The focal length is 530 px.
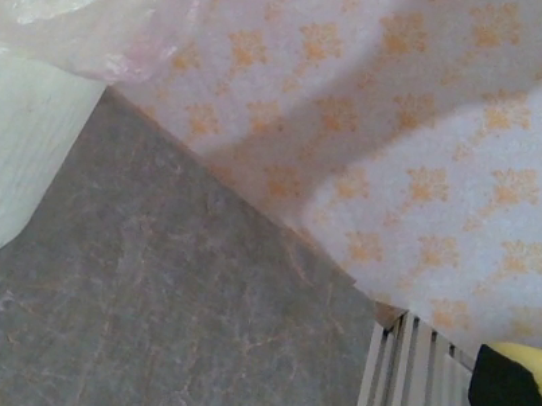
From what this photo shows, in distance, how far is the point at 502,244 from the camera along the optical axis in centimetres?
68.2

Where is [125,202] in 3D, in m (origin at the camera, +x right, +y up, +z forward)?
(-0.164, 0.001, 0.584)

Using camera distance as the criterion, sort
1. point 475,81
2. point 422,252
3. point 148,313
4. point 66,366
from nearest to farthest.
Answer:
point 66,366, point 148,313, point 475,81, point 422,252

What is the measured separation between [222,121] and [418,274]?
33.3cm

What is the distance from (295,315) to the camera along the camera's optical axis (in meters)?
0.621

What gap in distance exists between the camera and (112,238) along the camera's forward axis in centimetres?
53.7

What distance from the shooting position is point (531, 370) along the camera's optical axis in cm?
8.2

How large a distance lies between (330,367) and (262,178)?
27.2 cm

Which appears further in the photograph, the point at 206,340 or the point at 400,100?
the point at 400,100

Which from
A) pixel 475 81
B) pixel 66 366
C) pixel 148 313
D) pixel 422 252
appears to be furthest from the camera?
pixel 422 252

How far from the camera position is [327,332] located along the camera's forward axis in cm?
63.3

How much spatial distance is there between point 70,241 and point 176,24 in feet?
0.843

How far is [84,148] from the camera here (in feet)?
1.985

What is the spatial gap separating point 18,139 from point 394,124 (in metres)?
0.456

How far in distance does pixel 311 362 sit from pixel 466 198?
0.274m

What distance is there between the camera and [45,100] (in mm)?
321

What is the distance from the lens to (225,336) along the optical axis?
1.760 feet

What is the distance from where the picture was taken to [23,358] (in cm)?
39.9

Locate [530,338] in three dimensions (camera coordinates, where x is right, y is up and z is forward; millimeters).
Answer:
(326, -170, 725)

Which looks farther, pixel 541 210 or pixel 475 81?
pixel 541 210

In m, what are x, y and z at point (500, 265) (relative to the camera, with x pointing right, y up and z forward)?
(0.280, -0.076, 0.694)

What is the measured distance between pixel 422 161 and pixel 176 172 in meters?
0.305

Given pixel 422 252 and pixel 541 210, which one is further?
pixel 422 252
